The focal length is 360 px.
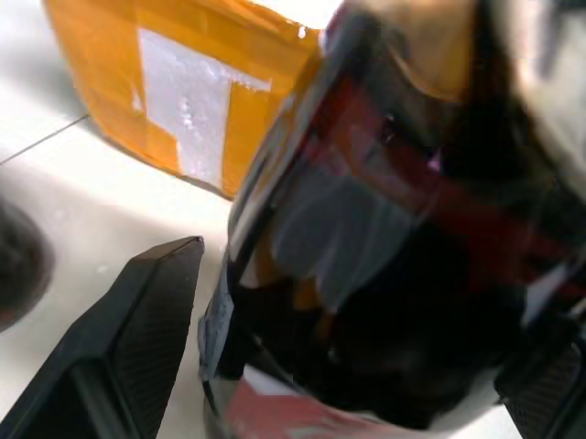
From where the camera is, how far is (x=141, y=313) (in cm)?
6.4

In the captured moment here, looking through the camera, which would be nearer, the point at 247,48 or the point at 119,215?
the point at 247,48

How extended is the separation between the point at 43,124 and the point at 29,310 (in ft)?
0.387

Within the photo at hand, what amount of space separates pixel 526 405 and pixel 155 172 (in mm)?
190

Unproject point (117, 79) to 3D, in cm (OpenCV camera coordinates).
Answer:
(-7.8, -6.4, 15.9)

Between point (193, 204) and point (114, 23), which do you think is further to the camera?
point (193, 204)

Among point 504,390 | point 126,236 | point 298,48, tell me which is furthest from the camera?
point 126,236

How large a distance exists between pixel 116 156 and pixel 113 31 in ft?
0.256

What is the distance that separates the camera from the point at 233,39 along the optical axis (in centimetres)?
12.5

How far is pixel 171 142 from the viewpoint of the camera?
0.177 m

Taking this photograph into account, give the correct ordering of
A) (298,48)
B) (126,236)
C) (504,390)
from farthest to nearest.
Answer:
1. (126,236)
2. (298,48)
3. (504,390)

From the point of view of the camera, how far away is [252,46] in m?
0.125

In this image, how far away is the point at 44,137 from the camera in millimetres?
202

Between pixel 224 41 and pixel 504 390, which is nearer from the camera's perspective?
pixel 504 390

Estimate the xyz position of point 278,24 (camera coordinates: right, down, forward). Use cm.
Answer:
(-0.4, -6.4, 11.5)

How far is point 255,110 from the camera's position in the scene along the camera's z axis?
0.144 metres

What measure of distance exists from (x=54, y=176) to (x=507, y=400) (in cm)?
21.3

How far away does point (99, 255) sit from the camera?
0.541 feet

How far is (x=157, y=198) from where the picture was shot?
191mm

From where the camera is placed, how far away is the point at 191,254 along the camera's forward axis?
0.303 feet

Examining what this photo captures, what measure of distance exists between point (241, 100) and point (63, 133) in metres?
0.128

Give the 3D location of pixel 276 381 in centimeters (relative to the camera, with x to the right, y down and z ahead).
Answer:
(-0.3, 2.8, 6.4)

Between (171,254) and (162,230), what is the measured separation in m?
0.108
